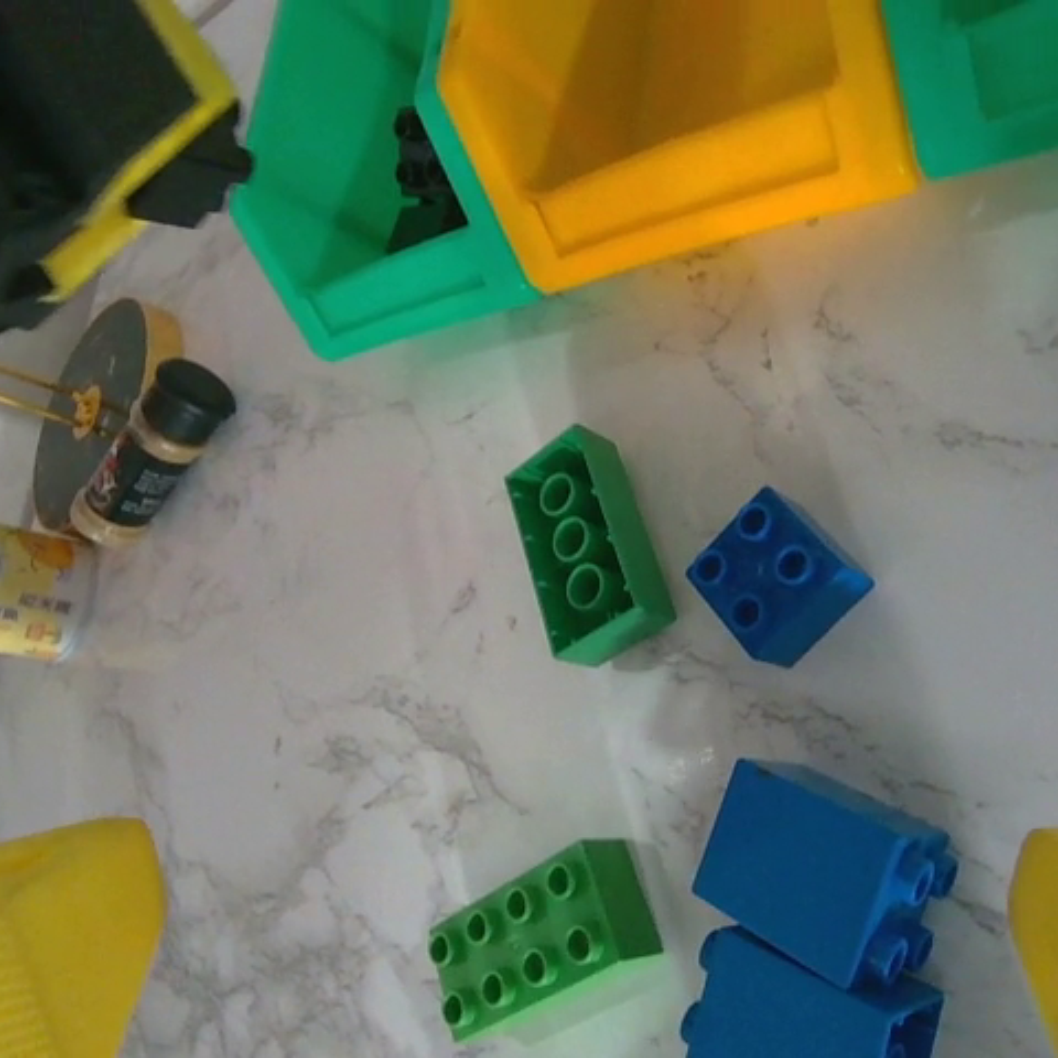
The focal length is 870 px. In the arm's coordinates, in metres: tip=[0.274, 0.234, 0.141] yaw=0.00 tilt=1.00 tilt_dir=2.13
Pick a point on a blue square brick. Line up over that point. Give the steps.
Blue square brick: at (765, 1008)
Going straight down, the gripper lands at: (926, 868)
Gap right in the image ~ -0.033 m
Gap up in the image ~ -0.027 m
Image right, in the arm's axes = (cos(yaw), sin(yaw)) = (cos(0.00), sin(0.00)) = (1.000, 0.000)
Image up, in the arm's axes = (-sin(yaw), cos(yaw)) = (0.000, 1.000)
Move = gap right * image right + gap up * image up = -0.033 * (1.000, 0.000) + (-0.027) * (0.000, 1.000) = (-0.033, -0.027) m
New position = tip + move = (0.274, 0.234) + (-0.033, -0.027) = (0.241, 0.207) m
Length of the move = sqrt((-0.033)**2 + (-0.027)**2) = 0.043 m
Lined up already (within 0.02 m)? 0.043 >= 0.02, so no
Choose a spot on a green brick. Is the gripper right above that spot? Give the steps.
Green brick: at (598, 583)
Going straight down, the gripper lands at: (926, 868)
Gap right in the image ~ -0.086 m
Gap up in the image ~ 0.076 m
Image right, in the arm's axes = (cos(yaw), sin(yaw)) = (cos(0.00), sin(0.00)) = (1.000, 0.000)
Image up, in the arm's axes = (-sin(yaw), cos(yaw)) = (0.000, 1.000)
Move = gap right * image right + gap up * image up = -0.086 * (1.000, 0.000) + 0.076 * (0.000, 1.000) = (-0.086, 0.076) m
New position = tip + move = (0.274, 0.234) + (-0.086, 0.076) = (0.188, 0.310) m
Length of the move = sqrt((-0.086)**2 + 0.076**2) = 0.115 m
Lined up (within 0.02 m)? 0.115 >= 0.02, so no
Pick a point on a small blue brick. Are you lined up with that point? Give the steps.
Small blue brick: at (774, 578)
Going straight down, the gripper lands at: (926, 868)
Gap right in the image ~ -0.028 m
Gap up in the image ~ 0.065 m
Image right, in the arm's axes = (cos(yaw), sin(yaw)) = (cos(0.00), sin(0.00)) = (1.000, 0.000)
Image up, in the arm's axes = (-sin(yaw), cos(yaw)) = (0.000, 1.000)
Move = gap right * image right + gap up * image up = -0.028 * (1.000, 0.000) + 0.065 * (0.000, 1.000) = (-0.028, 0.065) m
New position = tip + move = (0.274, 0.234) + (-0.028, 0.065) = (0.246, 0.299) m
Length of the move = sqrt((-0.028)**2 + 0.065**2) = 0.071 m
Lined up (within 0.02 m)? 0.071 >= 0.02, so no
